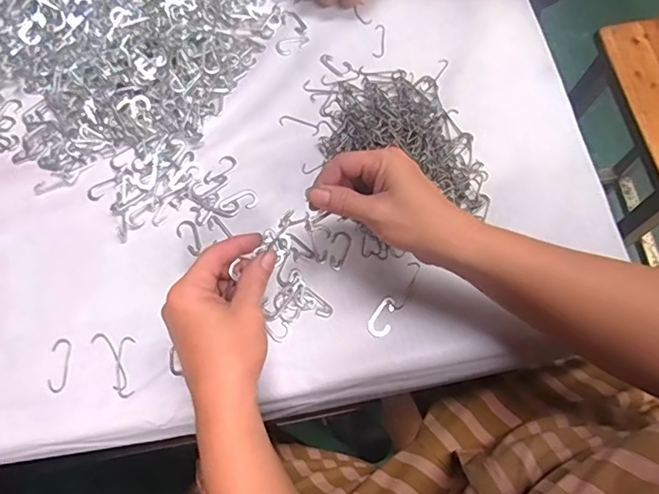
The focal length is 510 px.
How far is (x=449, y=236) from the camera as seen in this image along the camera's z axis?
353mm

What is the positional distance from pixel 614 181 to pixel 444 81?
880 mm

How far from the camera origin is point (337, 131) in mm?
507

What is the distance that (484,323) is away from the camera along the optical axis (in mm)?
436

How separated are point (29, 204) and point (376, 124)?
342mm

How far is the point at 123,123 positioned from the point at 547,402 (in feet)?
1.614

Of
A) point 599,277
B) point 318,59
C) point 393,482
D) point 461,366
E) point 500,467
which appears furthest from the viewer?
point 318,59

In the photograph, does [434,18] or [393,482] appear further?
[434,18]

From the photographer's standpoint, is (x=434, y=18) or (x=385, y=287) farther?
(x=434, y=18)

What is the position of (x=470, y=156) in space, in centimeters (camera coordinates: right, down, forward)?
(13.5, -8.7, 49.2)

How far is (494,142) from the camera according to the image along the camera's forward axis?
496 millimetres

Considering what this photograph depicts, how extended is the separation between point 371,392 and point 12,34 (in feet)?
1.759

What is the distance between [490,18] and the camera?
0.547 metres

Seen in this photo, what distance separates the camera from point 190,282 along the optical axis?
1.108ft

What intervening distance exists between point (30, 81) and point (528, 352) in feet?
1.841

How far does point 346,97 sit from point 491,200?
0.180 metres

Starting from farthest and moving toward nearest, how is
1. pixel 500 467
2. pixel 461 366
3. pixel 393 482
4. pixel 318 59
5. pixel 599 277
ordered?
pixel 318 59
pixel 393 482
pixel 461 366
pixel 500 467
pixel 599 277

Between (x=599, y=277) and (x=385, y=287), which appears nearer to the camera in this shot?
(x=599, y=277)

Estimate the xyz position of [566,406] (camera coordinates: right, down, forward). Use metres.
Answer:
(0.217, 0.147, 0.469)

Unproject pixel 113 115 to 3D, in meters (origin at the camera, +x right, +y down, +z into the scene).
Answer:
(-0.215, -0.131, 0.510)

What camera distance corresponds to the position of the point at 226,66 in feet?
1.747

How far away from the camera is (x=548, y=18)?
1.390 meters

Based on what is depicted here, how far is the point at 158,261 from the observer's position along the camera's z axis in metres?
0.470
